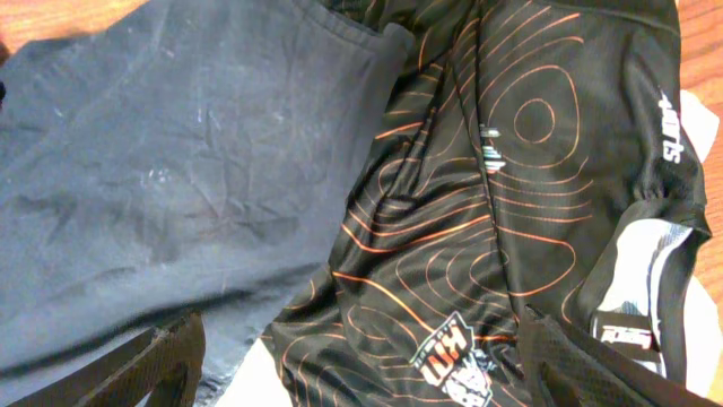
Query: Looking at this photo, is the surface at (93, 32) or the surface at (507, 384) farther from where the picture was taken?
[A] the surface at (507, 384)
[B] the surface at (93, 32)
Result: [B] the surface at (93, 32)
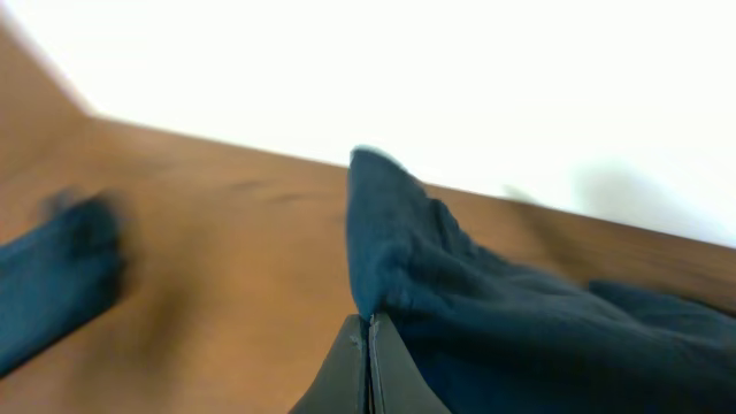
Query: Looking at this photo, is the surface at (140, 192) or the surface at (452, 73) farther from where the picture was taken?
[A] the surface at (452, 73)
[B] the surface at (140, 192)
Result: [B] the surface at (140, 192)
